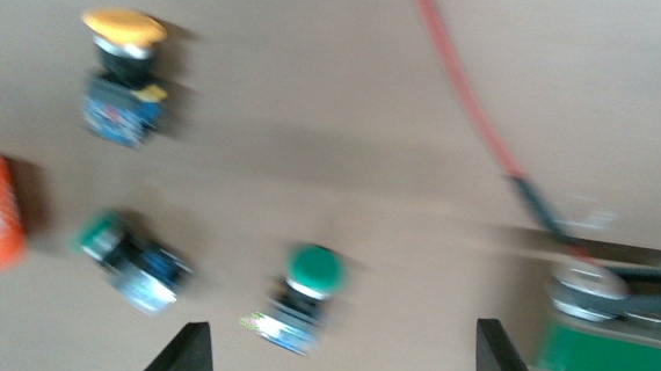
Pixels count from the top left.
To center on the yellow-capped button at <124, 27>, the arm must translate left.
To center on the green cap at <316, 268>, the arm must translate left.
The along-axis distance from the fingertips to the yellow-capped button at <124, 27> works out to 4 inches.
The forward offset of the green cap at <316, 268> from the gripper's fingertips along the gripper's axis is 6 inches.
